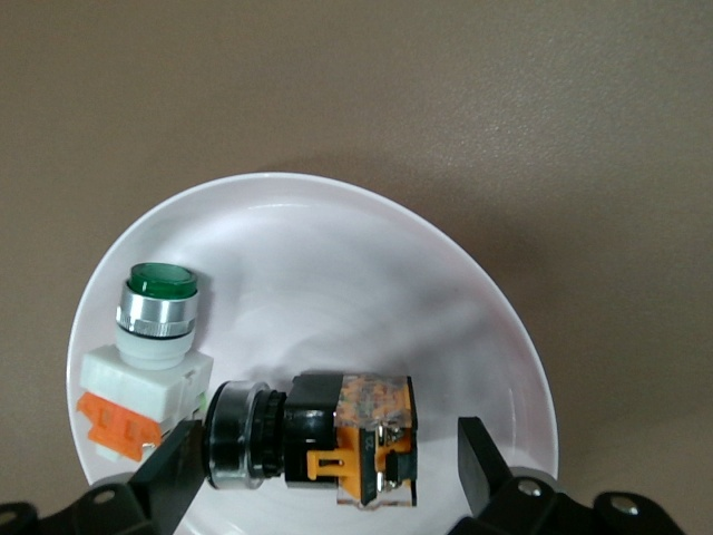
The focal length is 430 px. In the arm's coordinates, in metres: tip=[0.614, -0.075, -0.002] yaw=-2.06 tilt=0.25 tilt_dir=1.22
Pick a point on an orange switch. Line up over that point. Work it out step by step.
Orange switch: at (323, 440)
Where the gripper would land: (330, 426)
Error right in the image ≈ 0.006 m
Error up in the image ≈ 0.011 m (measured parallel to the ground, though from here the point appears below the landing spot)
Image right, in the arm's axes = (cos(yaw), sin(yaw)) = (cos(-2.06), sin(-2.06)) = (-0.470, -0.883)
Image up, in the arm's axes = (-sin(yaw), cos(yaw)) = (0.883, -0.470)
Move = error right * image right + error up * image up = 0.006 * (-0.470, -0.883) + 0.011 * (0.883, -0.470) = (0.007, -0.010) m
Target = tip + move = (0.614, -0.075) + (0.007, -0.010) = (0.621, -0.085) m
Distance to move = sqrt(0.007^2 + (-0.010)^2) = 0.012 m
Lined up before moving (within 0.02 m)? 0.012 < 0.02, so yes
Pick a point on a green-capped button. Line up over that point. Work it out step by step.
Green-capped button: at (152, 340)
Where the gripper would land: (330, 426)
Error right in the image ≈ -0.060 m
Error up in the image ≈ 0.037 m
Image right, in the arm's axes = (cos(yaw), sin(yaw)) = (cos(-2.06), sin(-2.06)) = (-0.470, -0.883)
Image up, in the arm's axes = (-sin(yaw), cos(yaw)) = (0.883, -0.470)
Move = error right * image right + error up * image up = -0.060 * (-0.470, -0.883) + 0.037 * (0.883, -0.470) = (0.061, 0.036) m
Target = tip + move = (0.614, -0.075) + (0.061, 0.036) = (0.675, -0.039) m
Distance to move = sqrt(0.061^2 + 0.036^2) = 0.071 m
Lined up before moving (within 0.02 m)? 0.071 >= 0.02, so no
